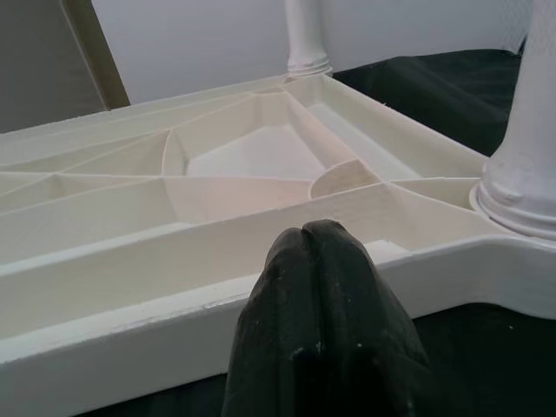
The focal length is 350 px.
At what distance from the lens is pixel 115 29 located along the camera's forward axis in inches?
19.86

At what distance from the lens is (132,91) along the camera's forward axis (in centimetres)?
54.1

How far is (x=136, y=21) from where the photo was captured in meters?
0.495

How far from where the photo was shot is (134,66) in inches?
20.57

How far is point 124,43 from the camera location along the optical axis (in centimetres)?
51.0

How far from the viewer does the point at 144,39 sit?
0.504 meters

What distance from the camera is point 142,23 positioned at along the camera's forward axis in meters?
0.494

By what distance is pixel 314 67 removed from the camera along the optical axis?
0.457m
